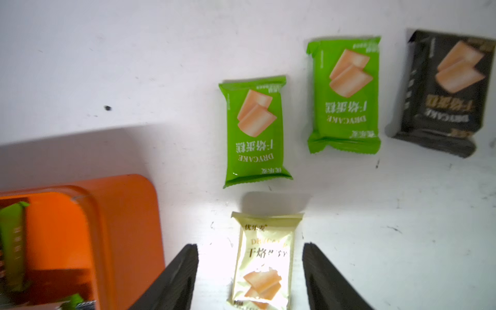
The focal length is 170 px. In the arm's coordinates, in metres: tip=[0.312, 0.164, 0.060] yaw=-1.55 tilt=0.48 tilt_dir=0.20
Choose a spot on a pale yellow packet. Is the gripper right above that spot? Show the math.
Pale yellow packet: pixel (264, 265)
Where the gripper would land: (253, 225)
Error right in the picture: about 0.008 m
Error up in the picture: about -0.027 m
Picture right, in the arm's axes = (cos(yaw), sin(yaw)) = (cos(-1.55), sin(-1.55)) = (0.021, -1.000)
Picture up, in the arm's axes = (-sin(yaw), cos(yaw)) = (1.000, 0.021)
Move = error right * picture right + error up * picture up = 0.008 * (0.021, -1.000) + (-0.027) * (1.000, 0.021) = (-0.027, -0.009) m
Goal = tip + move = (0.312, 0.164) + (-0.027, -0.009) = (0.285, 0.155) m
Length of the move = sqrt((-0.027)^2 + (-0.009)^2) = 0.028 m
Lined up (within 0.02 m)? 0.028 >= 0.02, so no
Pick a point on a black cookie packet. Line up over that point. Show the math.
Black cookie packet: pixel (450, 70)
Where the gripper would land: (253, 225)
Error right in the picture: about 0.135 m
Error up in the picture: about 0.106 m
Picture right, in the arm's axes = (cos(yaw), sin(yaw)) = (cos(-1.55), sin(-1.55)) = (0.021, -1.000)
Picture up, in the arm's axes = (-sin(yaw), cos(yaw)) = (1.000, 0.021)
Move = error right * picture right + error up * picture up = 0.135 * (0.021, -1.000) + 0.106 * (1.000, 0.021) = (0.109, -0.133) m
Goal = tip + move = (0.312, 0.164) + (0.109, -0.133) = (0.421, 0.031) m
Length of the move = sqrt(0.109^2 + (-0.133)^2) = 0.172 m
Lined up to begin with (within 0.02 m)? 0.172 >= 0.02, so no
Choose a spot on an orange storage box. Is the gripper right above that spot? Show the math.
Orange storage box: pixel (95, 251)
Where the gripper would land: (253, 225)
Error right in the picture: about -0.087 m
Error up in the picture: about -0.002 m
Picture right, in the arm's axes = (cos(yaw), sin(yaw)) = (cos(-1.55), sin(-1.55)) = (0.021, -1.000)
Picture up, in the arm's axes = (-sin(yaw), cos(yaw)) = (1.000, 0.021)
Move = error right * picture right + error up * picture up = -0.087 * (0.021, -1.000) + (-0.002) * (1.000, 0.021) = (-0.004, 0.087) m
Goal = tip + move = (0.312, 0.164) + (-0.004, 0.087) = (0.308, 0.251) m
Length of the move = sqrt((-0.004)^2 + 0.087^2) = 0.087 m
Lined up (within 0.02 m)? 0.087 >= 0.02, so no
